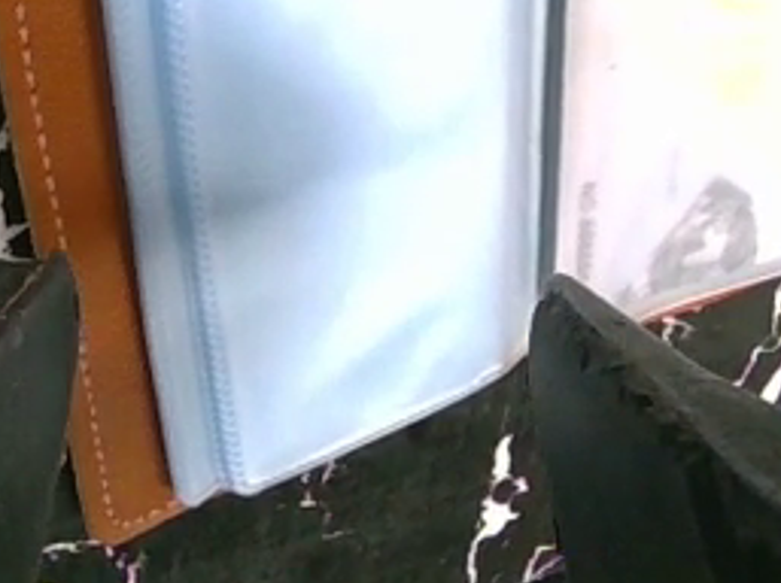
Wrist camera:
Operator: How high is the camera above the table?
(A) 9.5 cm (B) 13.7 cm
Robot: B
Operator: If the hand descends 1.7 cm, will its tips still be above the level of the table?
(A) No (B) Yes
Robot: B
